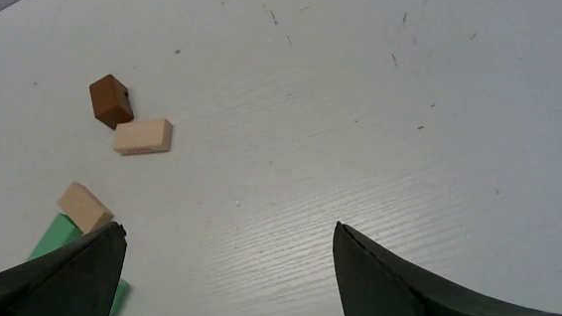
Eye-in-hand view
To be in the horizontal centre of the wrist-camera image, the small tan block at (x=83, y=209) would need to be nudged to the right.
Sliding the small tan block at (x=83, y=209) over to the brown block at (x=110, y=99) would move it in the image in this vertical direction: up.
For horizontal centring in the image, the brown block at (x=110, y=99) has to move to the right.
